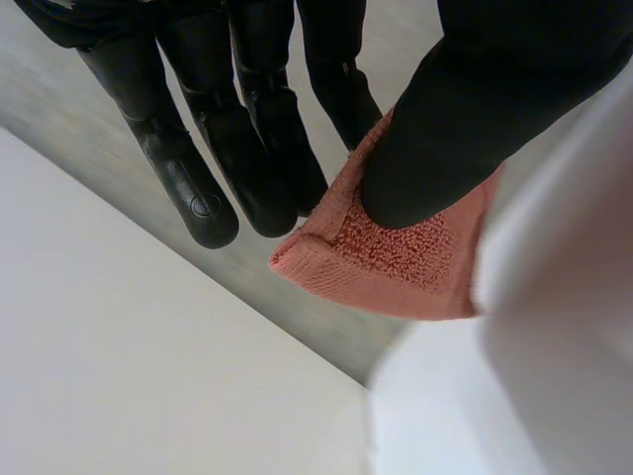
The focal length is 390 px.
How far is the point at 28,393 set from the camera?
30.5cm

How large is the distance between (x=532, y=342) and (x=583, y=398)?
8.2cm

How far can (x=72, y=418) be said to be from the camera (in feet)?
1.012

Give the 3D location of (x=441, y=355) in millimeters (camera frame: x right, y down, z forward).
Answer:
(154, 143, 480)

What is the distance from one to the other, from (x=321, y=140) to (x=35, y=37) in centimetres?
46.1

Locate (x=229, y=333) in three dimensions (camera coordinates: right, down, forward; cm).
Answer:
(-11.9, 12.7, 52.9)

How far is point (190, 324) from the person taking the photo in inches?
19.38

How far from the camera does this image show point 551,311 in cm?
35.3

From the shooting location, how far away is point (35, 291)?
15.32 inches

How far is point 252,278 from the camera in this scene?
63.4 centimetres

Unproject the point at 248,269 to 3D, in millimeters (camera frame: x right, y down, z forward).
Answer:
(-112, 47, 632)

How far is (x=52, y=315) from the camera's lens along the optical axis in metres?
0.378

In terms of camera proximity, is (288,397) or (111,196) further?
(111,196)

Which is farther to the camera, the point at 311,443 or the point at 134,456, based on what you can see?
the point at 311,443

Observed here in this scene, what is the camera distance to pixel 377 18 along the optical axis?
1.789ft

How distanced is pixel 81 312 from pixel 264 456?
9.42 inches

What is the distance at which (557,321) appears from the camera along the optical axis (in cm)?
33.9

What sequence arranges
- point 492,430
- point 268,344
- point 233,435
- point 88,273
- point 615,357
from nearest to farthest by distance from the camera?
point 615,357
point 492,430
point 233,435
point 88,273
point 268,344

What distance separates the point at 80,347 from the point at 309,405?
0.276 meters

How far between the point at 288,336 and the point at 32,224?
381 mm

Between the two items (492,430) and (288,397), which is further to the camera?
(288,397)

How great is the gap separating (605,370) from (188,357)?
0.390 metres

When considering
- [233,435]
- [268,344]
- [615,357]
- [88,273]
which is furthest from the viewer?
[268,344]
